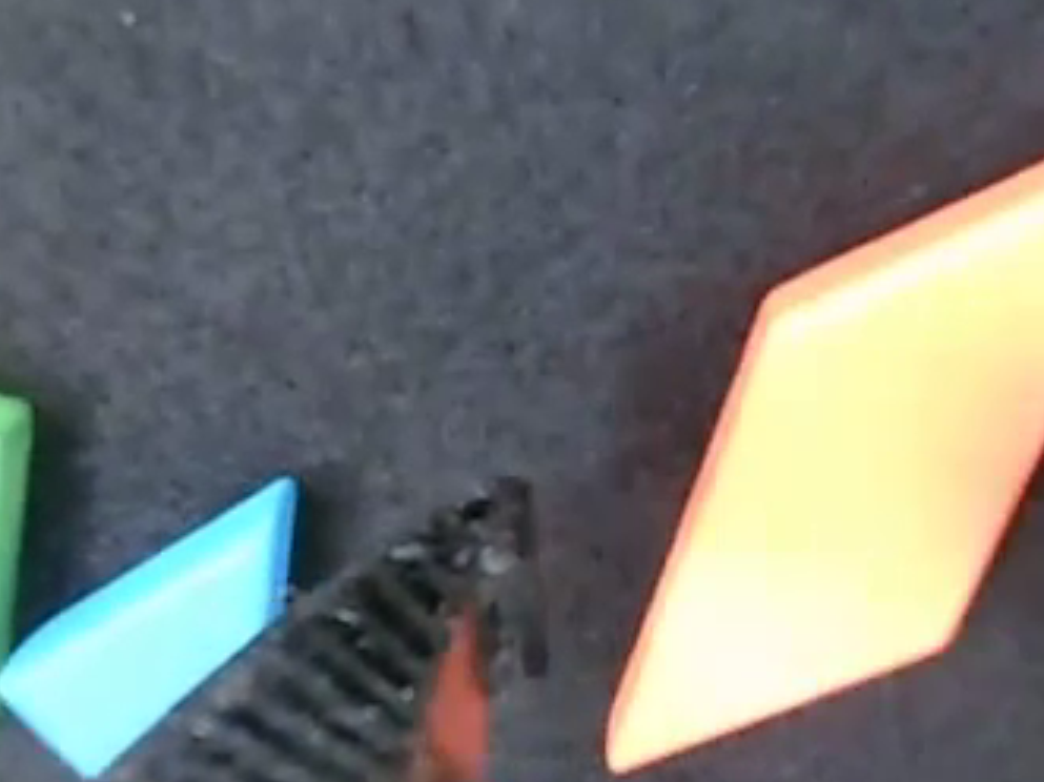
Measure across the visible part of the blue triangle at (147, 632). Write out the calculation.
Actual span ≈ 3.4 cm
Edge pixels: (36, 730), (299, 498)
Span in pixels = √((299 − 36)² + (730 − 498)²) = 351 px
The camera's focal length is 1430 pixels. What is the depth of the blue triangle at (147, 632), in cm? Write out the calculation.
Depth = focal length × actual span / span in pixels = 1430 × 3.4 / 351 = 13.9 cm
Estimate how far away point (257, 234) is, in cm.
12.5
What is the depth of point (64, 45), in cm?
11.9
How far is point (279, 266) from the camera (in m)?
0.127
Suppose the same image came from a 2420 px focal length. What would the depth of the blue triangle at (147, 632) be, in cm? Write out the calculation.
Depth = focal length × actual span / span in pixels = 2420 × 3.4 / 351 = 23.4 cm
